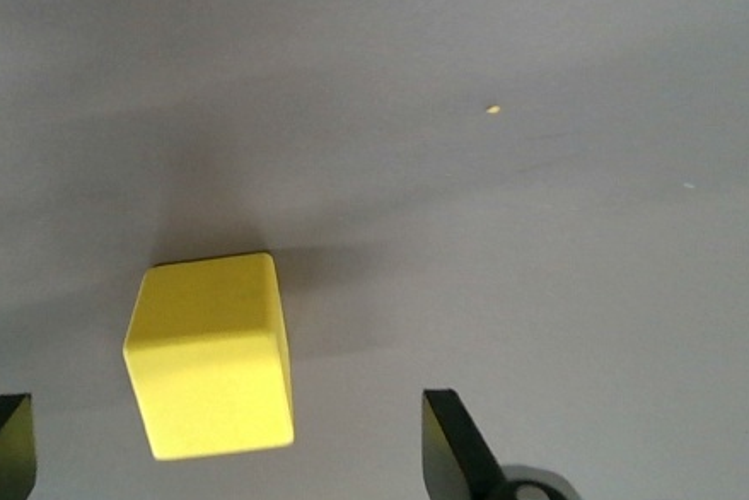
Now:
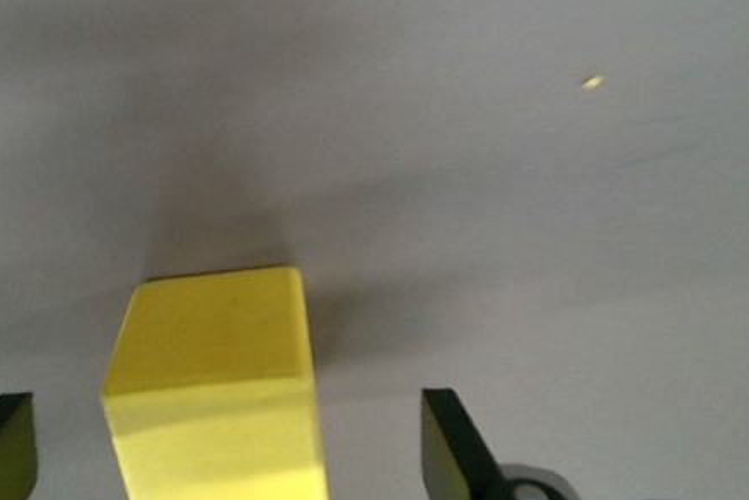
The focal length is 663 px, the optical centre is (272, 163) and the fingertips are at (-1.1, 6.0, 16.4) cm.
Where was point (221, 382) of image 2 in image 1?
[212, 340]
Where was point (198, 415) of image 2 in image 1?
[196, 364]
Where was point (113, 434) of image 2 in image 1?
[132, 378]
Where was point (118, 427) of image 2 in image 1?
[136, 373]
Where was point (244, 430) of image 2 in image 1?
[230, 375]
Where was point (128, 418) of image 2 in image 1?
[144, 368]
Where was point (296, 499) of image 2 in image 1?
[269, 426]
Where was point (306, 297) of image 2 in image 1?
[277, 276]
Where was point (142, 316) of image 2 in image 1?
[151, 293]
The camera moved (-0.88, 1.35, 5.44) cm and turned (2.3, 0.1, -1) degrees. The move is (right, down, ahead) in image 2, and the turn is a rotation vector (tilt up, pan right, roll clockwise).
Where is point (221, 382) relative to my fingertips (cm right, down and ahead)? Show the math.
In image 1: (212, 340)
Lens distortion: small
With the camera's turn undone = (212, 340) rotated by (-2.3, -0.1, 1) degrees = (207, 368)
Parallax in x = 207 - 221 = -14 px
Pixels from centre = 207 - 272 = -65 px
Depth = (focal length × move right - pixels from centre × move ahead) / parallax = (663 × (-0.88) - (-65) × 5.44) / (-14) = (-583.44 - (-353.6)) / (-14) = -229.84 / (-14) = 16.4 cm
Right of the camera = (x - centre x) × depth / focal length = (221 - 272) × 16.4 / 663 = -1.3 cm
Down from the camera = (y - centre y) × depth / focal length = (382 - 163) × 16.4 / 663 = 5.4 cm
From the fingertips = (right, down, depth) - fingertips = (-1.3, 5.4, 16.4) - (-1.1, 6.0, 16.4) = (-0.2, -0.6, 0.0) cm
Between the fingers? yes
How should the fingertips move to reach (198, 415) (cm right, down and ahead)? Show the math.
In image 1: (196, 364)
Lens distortion: small
With the camera's turn undone = (196, 364) rotated by (-2.3, -0.1, 1) degrees = (190, 392)
Parallax in y = 392 - 415 = -23 px
Pixels from centre = 392 - 163 = 229 px
Depth = (focal length × move down - pixels from centre × move ahead) / parallax = (663 × 1.35 - 229 × 5.44) / (-23) = (895.05 - 1245.76) / (-23) = -350.71 / (-23) = 15.2 cm
Right of the camera = (x - centre x) × depth / focal length = (198 - 272) × 15.2 / 663 = -1.7 cm
Down from the camera = (y - centre y) × depth / focal length = (415 - 163) × 15.2 / 663 = 5.8 cm
From the fingertips = (right, down, depth) - fingertips = (-1.7, 5.8, 15.2) - (-1.1, 6.0, 16.4) = (-0.6, -0.2, -1.2) cm
Between the fingers? yes
